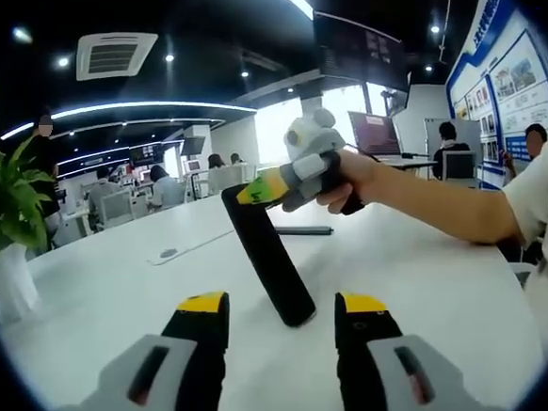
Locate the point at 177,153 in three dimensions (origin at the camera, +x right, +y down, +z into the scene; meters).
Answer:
(-3.197, -1.717, 5.873)

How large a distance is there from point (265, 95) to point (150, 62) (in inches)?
128.85

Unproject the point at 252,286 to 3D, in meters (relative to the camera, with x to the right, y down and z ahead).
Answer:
(-0.028, 0.105, 0.242)

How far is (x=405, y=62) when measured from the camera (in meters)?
0.737

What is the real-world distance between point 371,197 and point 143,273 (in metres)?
0.396

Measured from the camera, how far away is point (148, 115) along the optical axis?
13.425 ft

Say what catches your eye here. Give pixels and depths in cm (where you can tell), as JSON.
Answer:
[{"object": "laser pointer", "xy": [304, 230], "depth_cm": 39.0}, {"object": "white table", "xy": [104, 299]}, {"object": "potted plant", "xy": [3, 214]}, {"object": "black remote", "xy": [269, 261], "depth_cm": 18.5}]

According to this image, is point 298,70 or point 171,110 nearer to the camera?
point 298,70

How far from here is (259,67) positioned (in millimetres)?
3289

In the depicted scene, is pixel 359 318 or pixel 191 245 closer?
pixel 359 318

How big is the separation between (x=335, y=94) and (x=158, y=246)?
5.087 m

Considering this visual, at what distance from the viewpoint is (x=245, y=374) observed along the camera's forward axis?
11.3 centimetres

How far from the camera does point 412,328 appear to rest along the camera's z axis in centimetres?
12.2

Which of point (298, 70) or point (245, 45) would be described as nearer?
point (245, 45)

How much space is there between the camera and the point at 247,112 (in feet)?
18.043

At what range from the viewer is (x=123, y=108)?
320.4 cm

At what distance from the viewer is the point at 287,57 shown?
3.035 m

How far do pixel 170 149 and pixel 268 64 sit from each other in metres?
4.481
